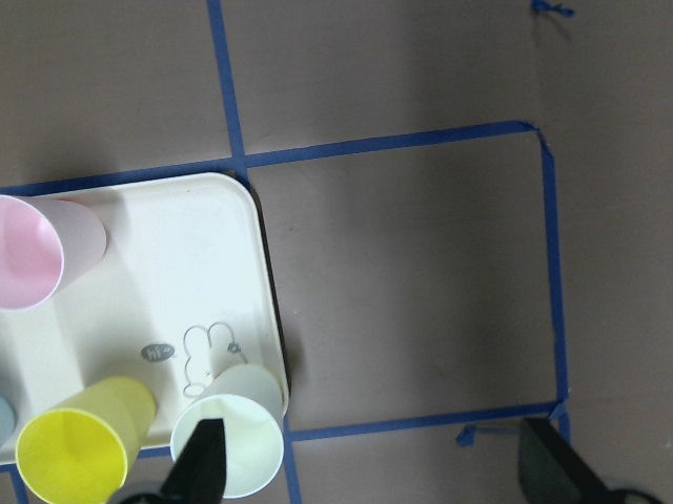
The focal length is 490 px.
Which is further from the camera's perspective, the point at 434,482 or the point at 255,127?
the point at 434,482

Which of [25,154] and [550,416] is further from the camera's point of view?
[550,416]

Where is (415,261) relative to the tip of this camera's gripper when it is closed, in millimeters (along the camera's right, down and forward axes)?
(44, -51, 202)

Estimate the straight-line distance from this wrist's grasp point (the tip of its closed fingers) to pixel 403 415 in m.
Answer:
0.24

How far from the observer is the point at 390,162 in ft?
1.14

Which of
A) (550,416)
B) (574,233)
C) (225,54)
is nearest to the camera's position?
(225,54)

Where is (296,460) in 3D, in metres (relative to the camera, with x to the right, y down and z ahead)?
(-0.036, 0.168, 0.390)

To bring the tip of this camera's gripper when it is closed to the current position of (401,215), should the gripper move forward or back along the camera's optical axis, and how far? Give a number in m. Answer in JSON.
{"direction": "forward", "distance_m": 0.196}

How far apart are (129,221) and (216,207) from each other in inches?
2.50

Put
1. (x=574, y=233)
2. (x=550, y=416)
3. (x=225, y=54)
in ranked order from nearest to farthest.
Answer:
(x=225, y=54)
(x=574, y=233)
(x=550, y=416)

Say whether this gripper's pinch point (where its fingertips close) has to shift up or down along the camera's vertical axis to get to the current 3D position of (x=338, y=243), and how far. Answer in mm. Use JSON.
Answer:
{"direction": "up", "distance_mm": 65}

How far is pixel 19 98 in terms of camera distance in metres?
0.34

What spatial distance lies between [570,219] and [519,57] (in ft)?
0.40

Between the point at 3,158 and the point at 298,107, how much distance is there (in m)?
0.21

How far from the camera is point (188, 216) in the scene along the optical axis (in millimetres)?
352

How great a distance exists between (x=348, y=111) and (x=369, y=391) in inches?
8.35

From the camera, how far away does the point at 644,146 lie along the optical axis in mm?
350

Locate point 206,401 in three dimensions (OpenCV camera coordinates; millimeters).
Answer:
(-94, 106, 342)

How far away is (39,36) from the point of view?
331 mm

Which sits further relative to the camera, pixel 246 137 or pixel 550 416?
pixel 550 416

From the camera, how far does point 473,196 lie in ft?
1.16

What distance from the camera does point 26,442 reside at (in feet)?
1.02

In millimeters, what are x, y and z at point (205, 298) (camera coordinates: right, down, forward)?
(-101, 35, 363)

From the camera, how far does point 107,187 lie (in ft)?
1.14

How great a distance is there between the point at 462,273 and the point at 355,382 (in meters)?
0.12

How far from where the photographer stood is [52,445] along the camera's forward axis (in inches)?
12.86

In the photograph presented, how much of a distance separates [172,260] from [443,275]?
0.20 m
